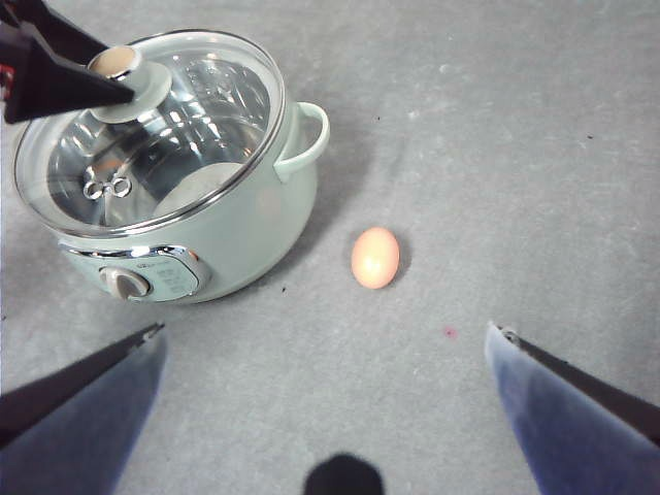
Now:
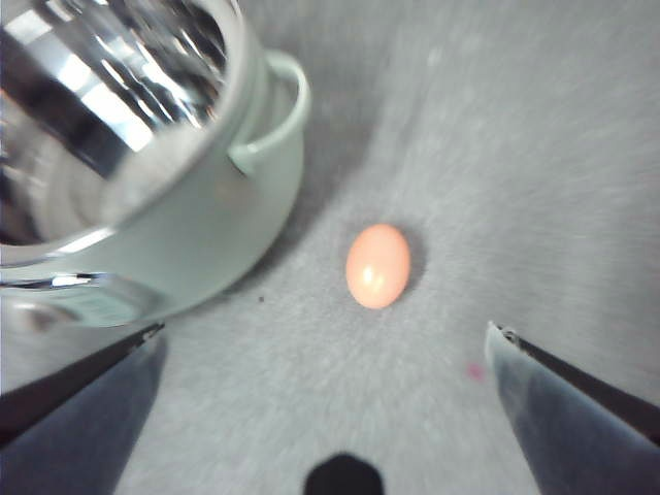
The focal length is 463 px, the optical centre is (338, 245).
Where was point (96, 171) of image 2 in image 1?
[149, 192]
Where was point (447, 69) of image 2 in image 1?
[423, 123]
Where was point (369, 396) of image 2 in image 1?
[370, 355]
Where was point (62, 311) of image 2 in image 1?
[143, 280]
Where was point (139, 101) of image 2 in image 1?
[189, 139]
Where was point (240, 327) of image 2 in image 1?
[267, 309]
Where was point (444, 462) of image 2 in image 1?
[429, 399]
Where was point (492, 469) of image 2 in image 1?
[465, 402]
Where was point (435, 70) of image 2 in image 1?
[415, 124]
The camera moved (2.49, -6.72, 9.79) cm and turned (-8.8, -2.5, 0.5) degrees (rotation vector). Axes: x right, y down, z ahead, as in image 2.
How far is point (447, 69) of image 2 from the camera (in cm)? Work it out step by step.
In image 1: (423, 123)
Lens distortion: small
Without the rotation = (423, 123) rotated by (8.8, 2.5, -0.5) degrees = (448, 41)
Shift in y = 41 - 69 = -28 px
Pixels from centre = 41 - 245 = -204 px
Depth = (focal length * move down - pixels from centre * move ahead) / shift = (463 * (-6.72) - (-204) * 9.79) / (-28) = (-3111.36 - (-1997.16)) / (-28) = -1114.2 / (-28) = 39.8 cm
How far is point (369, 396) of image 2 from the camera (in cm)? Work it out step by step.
In image 1: (370, 355)
Lens distortion: small
Without the rotation = (370, 355) rotated by (8.8, 2.5, -0.5) degrees = (390, 282)
Shift in y = 282 - 396 = -114 px
Pixels from centre = 282 - 245 = 37 px
Depth = (focal length * move down - pixels from centre * move ahead) / shift = (463 * (-6.72) - 37 * 9.79) / (-114) = (-3111.36 - 362.23) / (-114) = -3473.59 / (-114) = 30.5 cm
